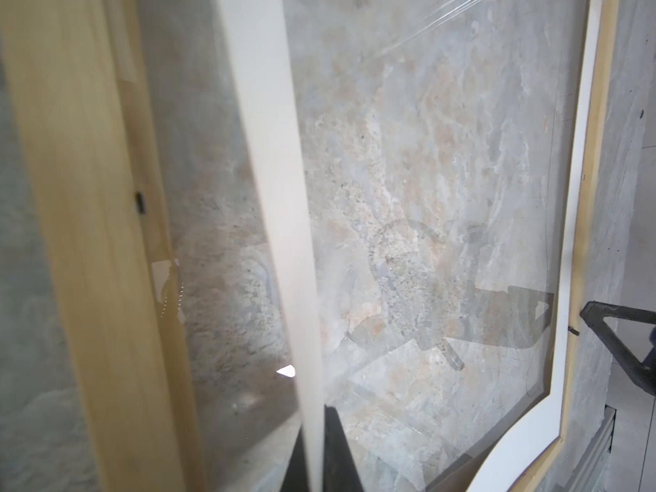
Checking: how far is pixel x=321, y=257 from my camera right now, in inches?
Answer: 4.0 inches
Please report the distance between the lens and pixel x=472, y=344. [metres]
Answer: 0.176 metres
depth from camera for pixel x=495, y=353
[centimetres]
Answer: 19.7 centimetres
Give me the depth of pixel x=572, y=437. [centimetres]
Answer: 35.2 centimetres
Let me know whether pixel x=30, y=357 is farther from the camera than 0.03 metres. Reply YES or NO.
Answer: YES
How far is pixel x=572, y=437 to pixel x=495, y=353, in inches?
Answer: 11.7 inches
